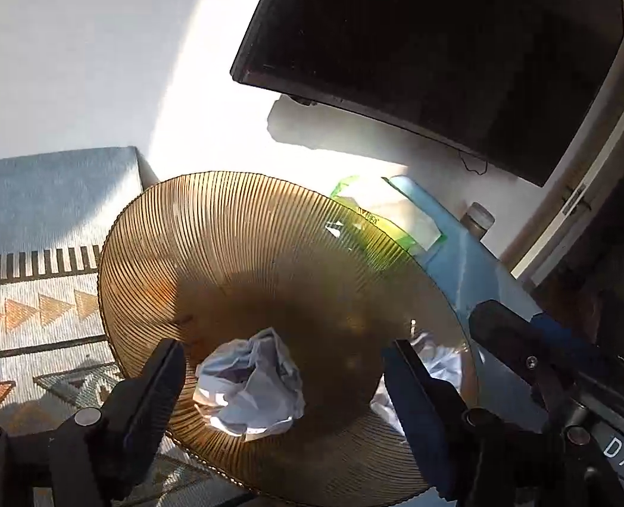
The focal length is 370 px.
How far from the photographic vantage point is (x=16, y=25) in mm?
157

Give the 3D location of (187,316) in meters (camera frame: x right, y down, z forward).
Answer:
(-0.090, 0.046, 0.254)

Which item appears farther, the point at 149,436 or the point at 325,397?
the point at 325,397

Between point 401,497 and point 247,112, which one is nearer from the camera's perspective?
point 401,497

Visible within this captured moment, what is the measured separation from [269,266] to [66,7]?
27.5 centimetres

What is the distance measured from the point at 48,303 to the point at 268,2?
0.242m

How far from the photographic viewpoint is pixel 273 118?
0.372 meters

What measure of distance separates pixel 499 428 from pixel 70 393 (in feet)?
0.700

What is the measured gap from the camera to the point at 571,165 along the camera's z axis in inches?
53.78

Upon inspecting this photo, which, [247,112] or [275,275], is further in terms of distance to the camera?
[247,112]

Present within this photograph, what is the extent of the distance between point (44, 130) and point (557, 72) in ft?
2.300

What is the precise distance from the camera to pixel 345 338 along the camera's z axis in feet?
1.000

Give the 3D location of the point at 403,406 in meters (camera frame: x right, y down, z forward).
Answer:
(0.027, 0.043, 0.096)

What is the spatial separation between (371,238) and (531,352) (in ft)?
0.774

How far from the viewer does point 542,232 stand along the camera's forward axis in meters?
1.504

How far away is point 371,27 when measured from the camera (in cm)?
22.4

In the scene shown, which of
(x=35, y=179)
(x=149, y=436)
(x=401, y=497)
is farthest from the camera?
(x=35, y=179)

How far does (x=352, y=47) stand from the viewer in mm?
230

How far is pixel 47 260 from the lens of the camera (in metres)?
0.222

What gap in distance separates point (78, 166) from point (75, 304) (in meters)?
0.129

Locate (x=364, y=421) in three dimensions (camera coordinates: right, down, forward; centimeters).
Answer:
(3.9, 11.9, 24.0)

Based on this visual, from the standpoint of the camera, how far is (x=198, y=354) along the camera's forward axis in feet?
0.770

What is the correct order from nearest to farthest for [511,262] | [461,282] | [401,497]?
[401,497] < [461,282] < [511,262]
